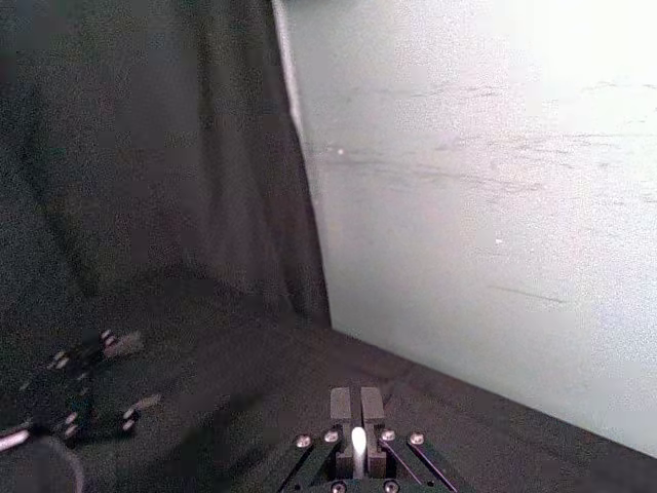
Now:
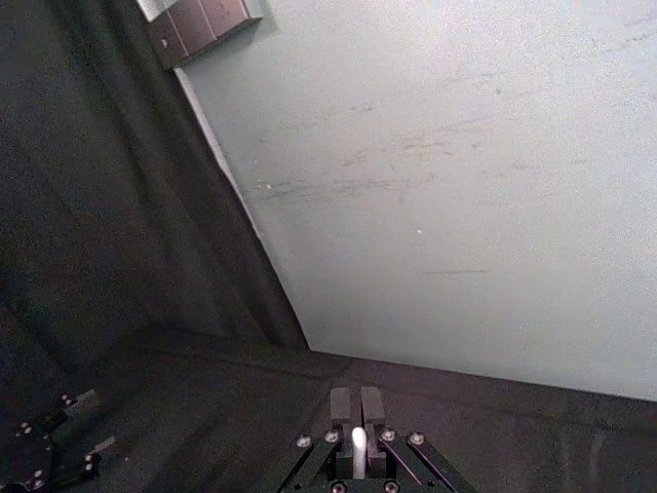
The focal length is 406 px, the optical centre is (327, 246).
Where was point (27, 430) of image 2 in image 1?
[60, 364]
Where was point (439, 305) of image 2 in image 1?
[493, 323]
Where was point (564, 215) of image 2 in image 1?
out of view
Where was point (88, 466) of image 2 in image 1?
[126, 425]
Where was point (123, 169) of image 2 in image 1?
[193, 94]
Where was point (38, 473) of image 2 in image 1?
[71, 418]
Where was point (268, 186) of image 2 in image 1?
[340, 151]
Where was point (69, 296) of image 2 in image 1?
[106, 215]
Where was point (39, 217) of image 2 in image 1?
[95, 123]
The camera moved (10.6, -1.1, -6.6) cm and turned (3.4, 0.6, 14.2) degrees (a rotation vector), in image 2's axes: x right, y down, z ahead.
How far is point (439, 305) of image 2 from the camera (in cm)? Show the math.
In image 1: (493, 323)
Lens distortion: small
With the camera's turn undone = (493, 323) rotated by (-3.4, -0.6, -14.2) degrees = (507, 305)
Disparity in x = 507 - 439 = 68 px
Pixels from centre = 507 - 327 = 180 px
Depth = (focal length * move right - pixels from centre * move ahead) / disparity = (406 * 10.6 - 180 * (-6.6)) / 68 = (4303.6 - (-1188)) / 68 = 5491.6 / 68 = 80.8 cm
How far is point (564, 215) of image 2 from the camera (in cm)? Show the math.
In image 1: out of view, so can't triangulate
Estimated depth: about 60.8 cm
